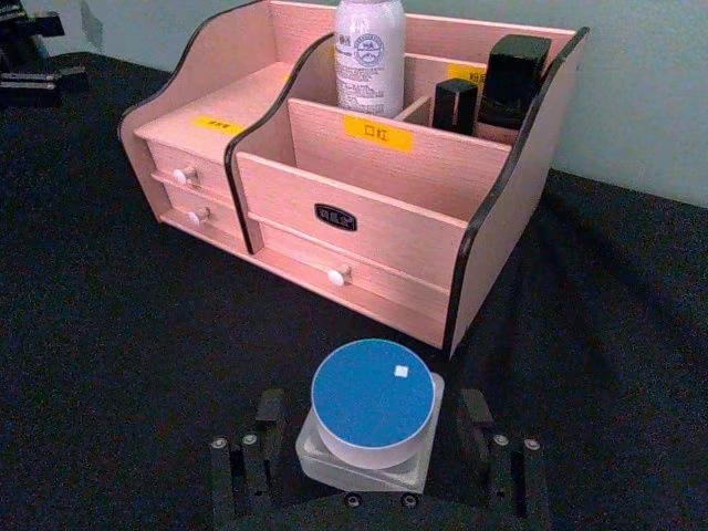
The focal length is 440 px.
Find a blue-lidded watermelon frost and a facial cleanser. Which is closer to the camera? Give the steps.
Blue-lidded watermelon frost: at (373, 399), depth ≈ 17.4 cm
Facial cleanser: at (367, 56), depth ≈ 26.3 cm
Compare the depths: 17.4 < 26.3
Closer to the camera: blue-lidded watermelon frost
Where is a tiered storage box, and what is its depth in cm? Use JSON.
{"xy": [365, 211], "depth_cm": 24.5}
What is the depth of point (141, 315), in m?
0.30
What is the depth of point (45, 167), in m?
0.47
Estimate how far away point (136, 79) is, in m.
0.66
